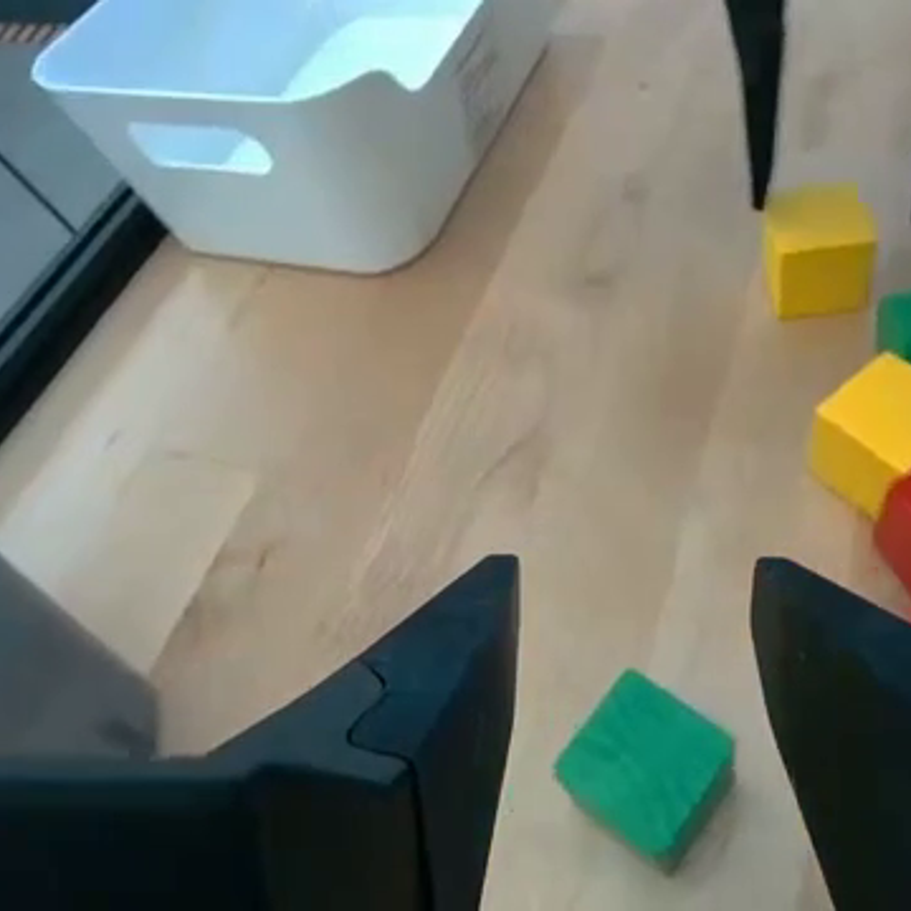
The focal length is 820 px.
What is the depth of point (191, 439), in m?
0.289
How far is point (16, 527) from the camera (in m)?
0.279
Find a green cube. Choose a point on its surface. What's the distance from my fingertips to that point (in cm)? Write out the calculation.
Where the fingertips would meet: at (636, 607), depth ≈ 11.0 cm
Green cube: at (644, 760), depth ≈ 17.5 cm
Forward = object depth - fingertip depth = 17.5 - 11.0 = 6.5 cm
Right of the fingertips ≈ 0.8 cm
Down from the fingertips ≈ 4.5 cm
Straight-line distance = sqrt(forward^2 + right^2 + down^2) = sqrt(6.5^2 + 0.8^2 + 4.5^2) = 7.9 cm
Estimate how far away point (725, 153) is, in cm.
32.9
